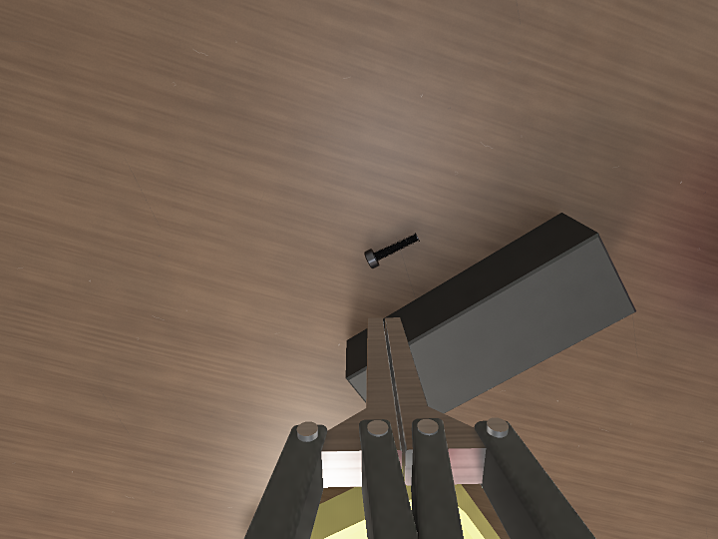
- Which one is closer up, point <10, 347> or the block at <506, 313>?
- The block at <506, 313>
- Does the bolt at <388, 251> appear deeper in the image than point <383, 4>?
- Yes
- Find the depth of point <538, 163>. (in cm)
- 25.1 cm
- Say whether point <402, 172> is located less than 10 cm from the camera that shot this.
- No
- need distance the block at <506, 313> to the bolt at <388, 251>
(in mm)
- 74 mm
